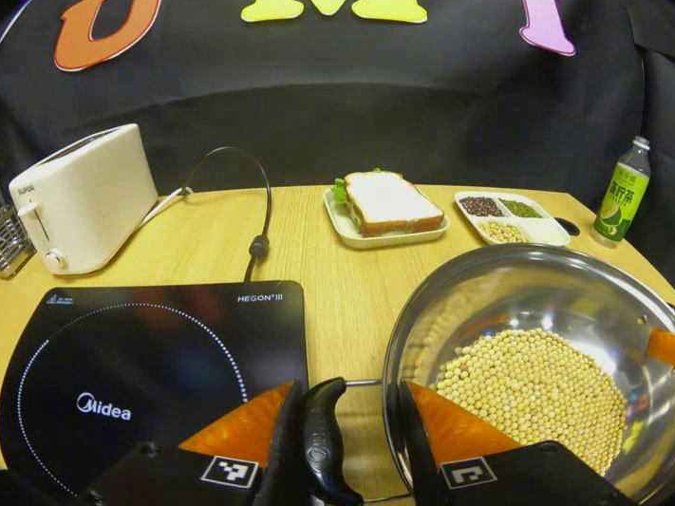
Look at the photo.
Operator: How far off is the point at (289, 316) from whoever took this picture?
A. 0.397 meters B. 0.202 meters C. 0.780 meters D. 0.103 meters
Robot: B
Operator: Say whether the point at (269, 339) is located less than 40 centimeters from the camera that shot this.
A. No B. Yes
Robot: B
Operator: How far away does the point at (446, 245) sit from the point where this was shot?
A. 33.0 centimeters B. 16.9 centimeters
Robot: A
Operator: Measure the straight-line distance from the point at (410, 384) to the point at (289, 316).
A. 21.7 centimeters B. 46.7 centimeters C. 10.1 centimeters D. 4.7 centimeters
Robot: C
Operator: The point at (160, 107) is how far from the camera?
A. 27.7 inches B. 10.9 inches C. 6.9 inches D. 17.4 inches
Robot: D
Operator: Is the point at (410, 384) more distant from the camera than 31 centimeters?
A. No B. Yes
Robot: A
